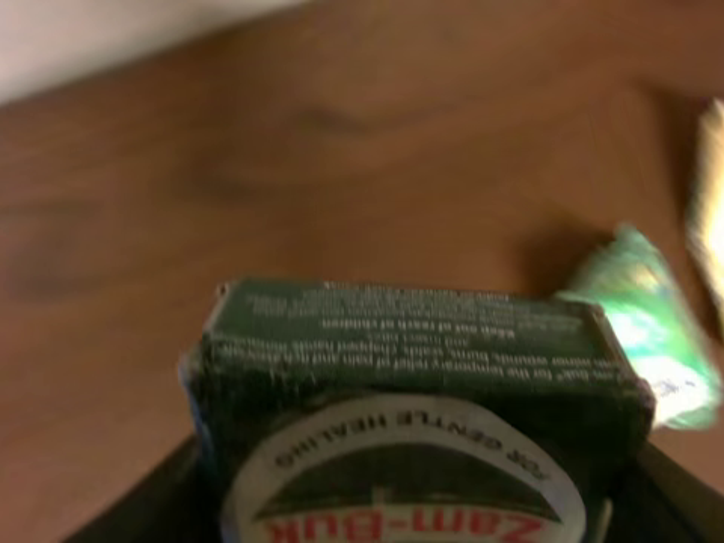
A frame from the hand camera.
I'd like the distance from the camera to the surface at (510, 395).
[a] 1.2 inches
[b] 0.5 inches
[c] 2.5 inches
[c] 2.5 inches
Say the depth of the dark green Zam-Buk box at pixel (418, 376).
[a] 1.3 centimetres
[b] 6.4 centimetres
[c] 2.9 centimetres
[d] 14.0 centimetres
[b] 6.4 centimetres
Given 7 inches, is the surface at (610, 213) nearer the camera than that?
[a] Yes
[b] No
[b] No
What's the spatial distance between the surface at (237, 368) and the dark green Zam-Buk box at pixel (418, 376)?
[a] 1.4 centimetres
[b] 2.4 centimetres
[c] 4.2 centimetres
[b] 2.4 centimetres
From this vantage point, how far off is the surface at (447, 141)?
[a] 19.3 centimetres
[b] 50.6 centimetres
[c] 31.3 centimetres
[c] 31.3 centimetres
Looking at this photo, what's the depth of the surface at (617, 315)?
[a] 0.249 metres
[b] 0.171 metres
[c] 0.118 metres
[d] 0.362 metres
[a] 0.249 metres
